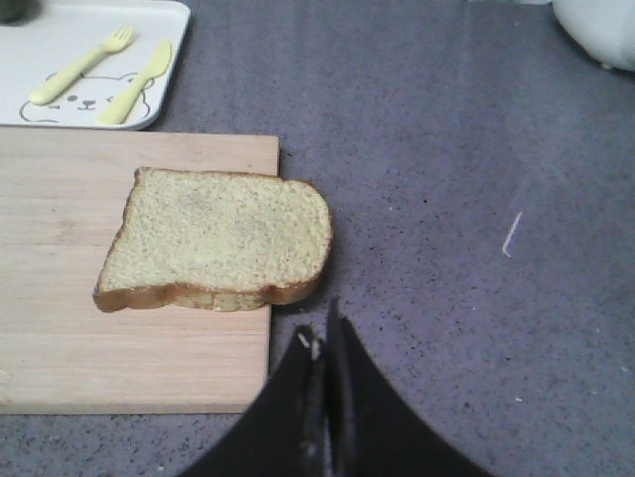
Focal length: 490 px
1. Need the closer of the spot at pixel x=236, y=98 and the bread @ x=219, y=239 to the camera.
the bread @ x=219, y=239
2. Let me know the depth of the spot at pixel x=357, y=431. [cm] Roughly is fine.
roughly 7 cm
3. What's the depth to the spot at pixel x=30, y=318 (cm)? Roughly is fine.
roughly 30 cm
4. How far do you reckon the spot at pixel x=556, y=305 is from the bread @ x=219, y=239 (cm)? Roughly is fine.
roughly 24 cm
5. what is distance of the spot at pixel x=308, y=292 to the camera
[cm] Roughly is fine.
roughly 31 cm
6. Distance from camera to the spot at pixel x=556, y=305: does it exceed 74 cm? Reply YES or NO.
NO
